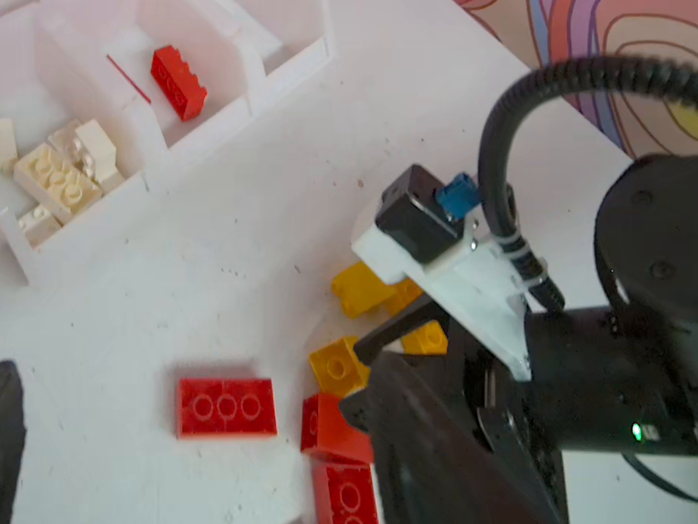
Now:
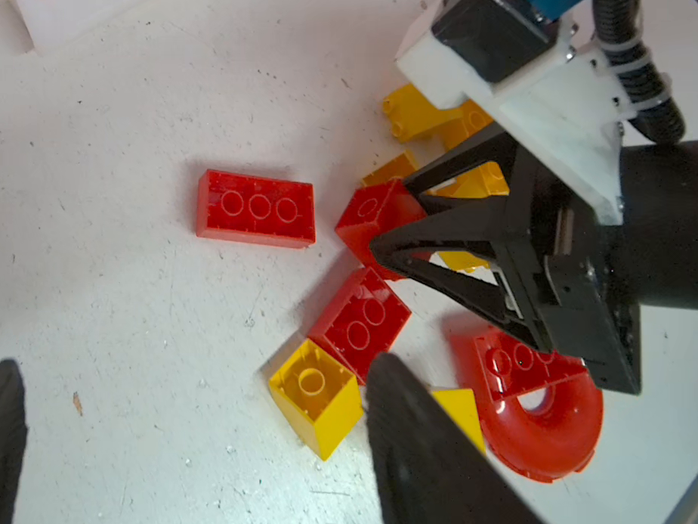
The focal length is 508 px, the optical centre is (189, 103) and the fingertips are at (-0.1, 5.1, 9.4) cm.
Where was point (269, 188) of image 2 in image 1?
[234, 387]
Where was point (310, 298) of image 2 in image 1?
[282, 486]
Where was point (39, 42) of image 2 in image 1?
[33, 279]
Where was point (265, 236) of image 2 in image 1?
[234, 434]
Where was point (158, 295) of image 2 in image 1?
[146, 502]
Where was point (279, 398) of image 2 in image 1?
out of view
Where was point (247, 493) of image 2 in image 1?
out of view
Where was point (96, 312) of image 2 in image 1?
out of view
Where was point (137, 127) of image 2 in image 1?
[121, 340]
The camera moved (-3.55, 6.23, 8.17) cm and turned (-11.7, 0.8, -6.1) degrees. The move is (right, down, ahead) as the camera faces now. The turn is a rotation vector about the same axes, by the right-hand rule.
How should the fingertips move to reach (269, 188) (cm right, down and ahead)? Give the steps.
In image 1: (234, 387)
Lens distortion: small, but non-square pixels can throw off triangulation
Depth by eye ≈ 29.2 cm
Right of the camera ≈ 4.6 cm
Down from the camera ≈ 4.6 cm
From the fingertips = (right, down, depth) − fingertips = (4.6, 4.6, 29.2) − (-0.1, 5.1, 9.4) = (4.7, -0.5, 19.8) cm
Between the fingers? no
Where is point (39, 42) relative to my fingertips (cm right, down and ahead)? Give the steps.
In image 1: (33, 279)
Lens distortion: small, but non-square pixels can throw off triangulation
Depth by eye ≈ 27.6 cm
Right of the camera ≈ -8.1 cm
Down from the camera ≈ -3.1 cm
From the fingertips = (right, down, depth) − fingertips = (-8.1, -3.1, 27.6) − (-0.1, 5.1, 9.4) = (-8.0, -8.2, 18.2) cm
Between the fingers? no
